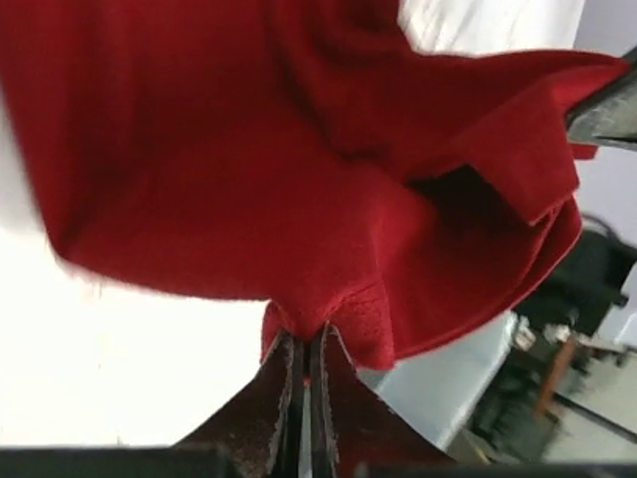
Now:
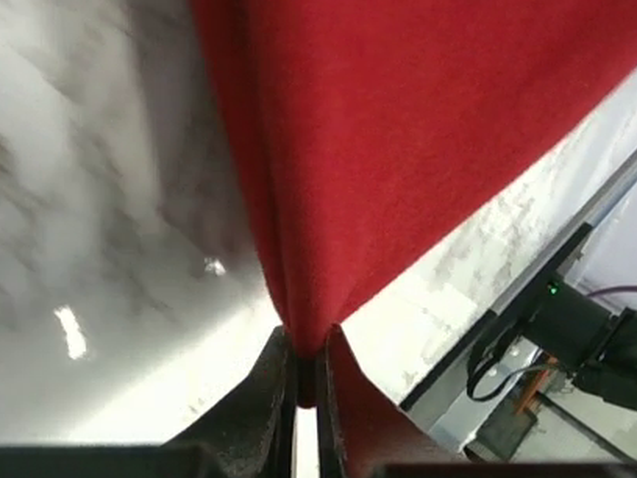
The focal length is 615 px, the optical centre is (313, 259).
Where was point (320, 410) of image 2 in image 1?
on the gripper
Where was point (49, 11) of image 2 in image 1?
out of view
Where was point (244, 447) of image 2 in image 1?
on the gripper
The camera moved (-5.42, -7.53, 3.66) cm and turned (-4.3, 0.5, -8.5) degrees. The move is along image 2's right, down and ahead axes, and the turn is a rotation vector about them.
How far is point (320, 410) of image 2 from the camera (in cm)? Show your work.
In image 1: it moves with the camera, so can't triangulate
Depth by eye ≈ 9.2 cm
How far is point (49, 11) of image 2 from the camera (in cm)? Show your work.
In image 1: out of view, so can't triangulate
Depth by eye ≈ 7.3 cm
